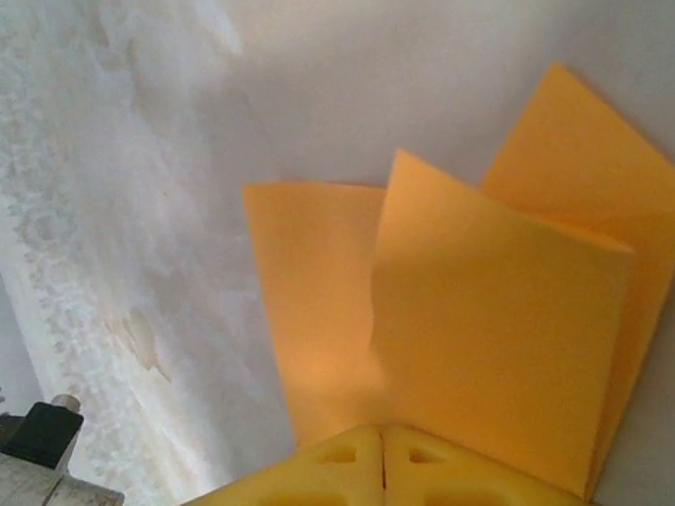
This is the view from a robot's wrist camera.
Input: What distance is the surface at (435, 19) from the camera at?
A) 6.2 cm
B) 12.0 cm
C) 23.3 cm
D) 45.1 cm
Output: A
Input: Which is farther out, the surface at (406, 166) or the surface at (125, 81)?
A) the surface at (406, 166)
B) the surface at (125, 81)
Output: B
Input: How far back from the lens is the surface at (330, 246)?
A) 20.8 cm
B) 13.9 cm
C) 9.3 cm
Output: C
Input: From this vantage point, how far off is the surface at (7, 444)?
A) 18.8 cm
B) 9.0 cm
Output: B
